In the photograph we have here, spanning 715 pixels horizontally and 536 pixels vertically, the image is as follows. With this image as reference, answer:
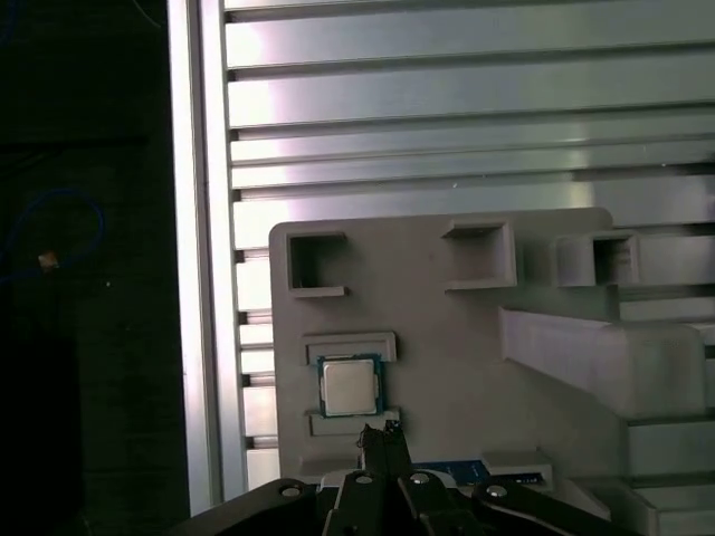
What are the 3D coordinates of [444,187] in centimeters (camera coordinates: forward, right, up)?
(28.8, 5.6, 5.6)

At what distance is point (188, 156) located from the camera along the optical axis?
0.288 m

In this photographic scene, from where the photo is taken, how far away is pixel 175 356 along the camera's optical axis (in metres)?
1.131

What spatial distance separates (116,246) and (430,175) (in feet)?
3.621

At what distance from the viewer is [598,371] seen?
0.489 ft

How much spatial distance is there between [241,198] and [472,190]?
150mm

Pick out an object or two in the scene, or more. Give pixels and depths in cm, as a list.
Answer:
- cpu [350, 386]: 26.1 cm

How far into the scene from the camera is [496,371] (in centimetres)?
27.4

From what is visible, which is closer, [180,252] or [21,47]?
[180,252]

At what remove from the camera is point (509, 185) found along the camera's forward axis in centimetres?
28.5

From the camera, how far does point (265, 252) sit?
0.288 meters

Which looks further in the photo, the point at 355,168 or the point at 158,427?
the point at 158,427

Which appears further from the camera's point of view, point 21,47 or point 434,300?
point 21,47

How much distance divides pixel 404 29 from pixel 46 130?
49.17 inches

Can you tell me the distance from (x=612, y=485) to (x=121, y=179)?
4.094 ft

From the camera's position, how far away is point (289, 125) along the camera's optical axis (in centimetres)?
28.9

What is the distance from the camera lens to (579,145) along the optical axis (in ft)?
0.941

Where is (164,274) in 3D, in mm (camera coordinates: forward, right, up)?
(1144, -502, -2)
